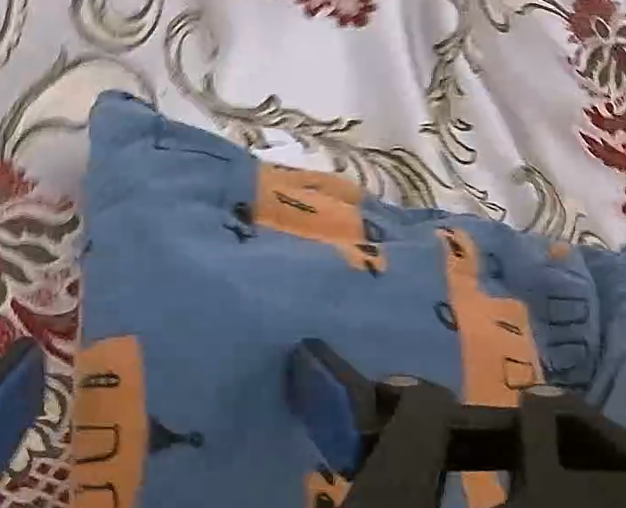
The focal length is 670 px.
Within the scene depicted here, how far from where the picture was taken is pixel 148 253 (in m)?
0.186

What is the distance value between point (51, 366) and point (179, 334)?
57 mm

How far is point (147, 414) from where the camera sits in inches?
6.36

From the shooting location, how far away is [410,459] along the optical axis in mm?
85

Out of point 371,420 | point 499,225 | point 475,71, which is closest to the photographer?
point 371,420

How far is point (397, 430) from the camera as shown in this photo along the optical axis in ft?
0.307

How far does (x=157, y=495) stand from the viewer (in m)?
0.152

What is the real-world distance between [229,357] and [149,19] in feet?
0.587

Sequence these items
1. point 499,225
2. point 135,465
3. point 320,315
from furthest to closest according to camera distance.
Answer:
point 499,225 → point 320,315 → point 135,465

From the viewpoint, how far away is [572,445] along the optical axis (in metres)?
0.089

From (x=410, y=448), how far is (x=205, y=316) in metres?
0.100

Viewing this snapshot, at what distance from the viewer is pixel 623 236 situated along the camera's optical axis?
1.035 feet

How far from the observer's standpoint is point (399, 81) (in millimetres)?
309

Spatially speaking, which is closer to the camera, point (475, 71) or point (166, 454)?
point (166, 454)

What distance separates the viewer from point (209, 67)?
0.295 metres

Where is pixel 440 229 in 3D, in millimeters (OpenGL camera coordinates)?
(45, 8, -232)

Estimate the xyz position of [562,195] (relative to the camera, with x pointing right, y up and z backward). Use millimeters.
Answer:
(126, 27, -315)

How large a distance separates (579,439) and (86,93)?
9.39 inches

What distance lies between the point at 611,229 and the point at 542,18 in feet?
0.500

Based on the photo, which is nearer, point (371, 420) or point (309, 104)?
point (371, 420)

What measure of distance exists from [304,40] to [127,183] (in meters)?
0.157

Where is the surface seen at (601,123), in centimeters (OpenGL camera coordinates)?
(17.4, 7.2, -36.2)

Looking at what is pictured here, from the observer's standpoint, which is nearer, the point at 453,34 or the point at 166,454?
the point at 166,454
